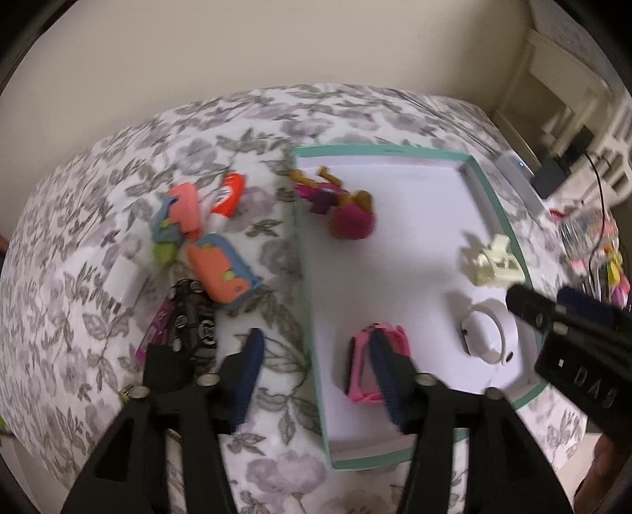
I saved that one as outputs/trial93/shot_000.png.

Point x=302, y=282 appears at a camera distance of 21.1 cm.
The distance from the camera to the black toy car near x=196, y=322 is 16.4 cm.
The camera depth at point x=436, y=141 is 29.2 cm.
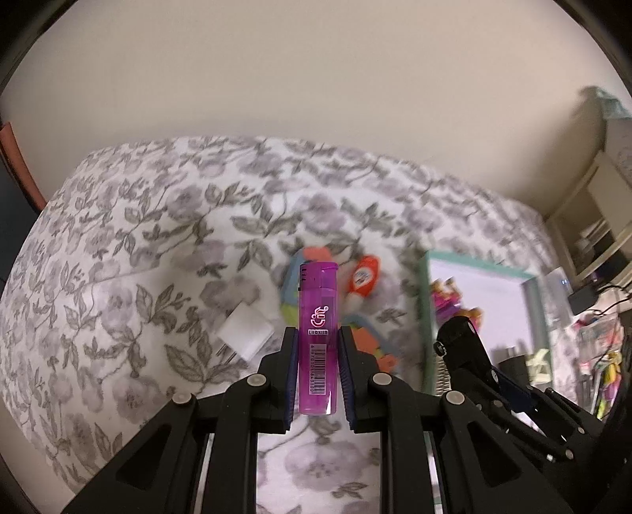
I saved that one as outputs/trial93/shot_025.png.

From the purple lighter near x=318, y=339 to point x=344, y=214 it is 23.8 cm.
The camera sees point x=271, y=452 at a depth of 18.1 cm.
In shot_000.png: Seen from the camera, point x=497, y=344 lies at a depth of 18.3 cm.
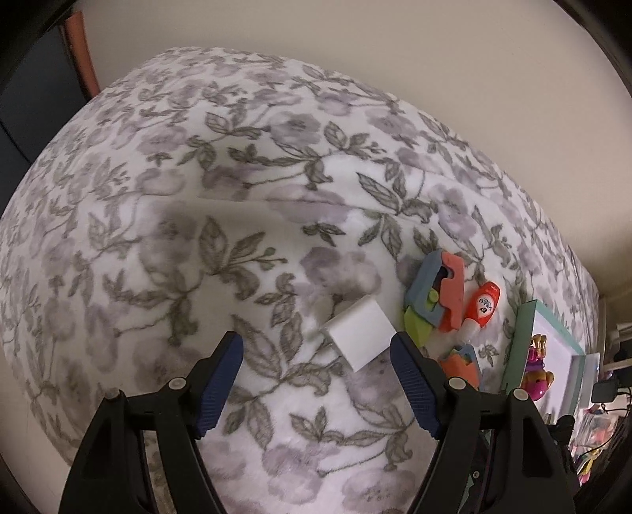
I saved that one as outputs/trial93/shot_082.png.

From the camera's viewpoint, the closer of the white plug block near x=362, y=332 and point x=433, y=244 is the white plug block near x=362, y=332.
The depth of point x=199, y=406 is 6.5 cm.
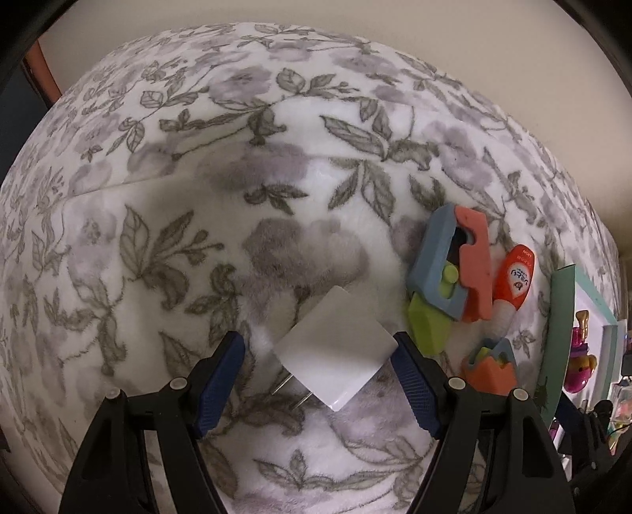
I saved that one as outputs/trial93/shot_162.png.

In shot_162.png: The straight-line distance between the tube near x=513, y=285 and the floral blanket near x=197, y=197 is 21.6 cm.
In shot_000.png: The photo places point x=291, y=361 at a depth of 18.6 cm.
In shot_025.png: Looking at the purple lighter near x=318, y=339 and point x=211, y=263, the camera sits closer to the purple lighter near x=318, y=339.
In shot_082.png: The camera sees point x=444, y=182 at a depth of 24.5 cm.
